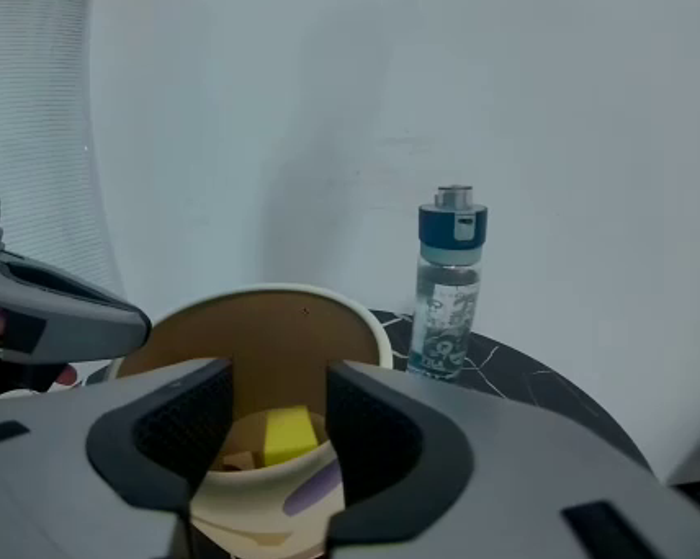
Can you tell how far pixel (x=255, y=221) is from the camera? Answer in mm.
619 mm
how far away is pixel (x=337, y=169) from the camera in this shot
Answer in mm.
534 mm
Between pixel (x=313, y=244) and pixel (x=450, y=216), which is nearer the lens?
pixel (x=450, y=216)
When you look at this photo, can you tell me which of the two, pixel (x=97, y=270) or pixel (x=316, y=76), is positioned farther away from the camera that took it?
pixel (x=97, y=270)
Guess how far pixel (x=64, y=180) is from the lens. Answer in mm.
508 mm
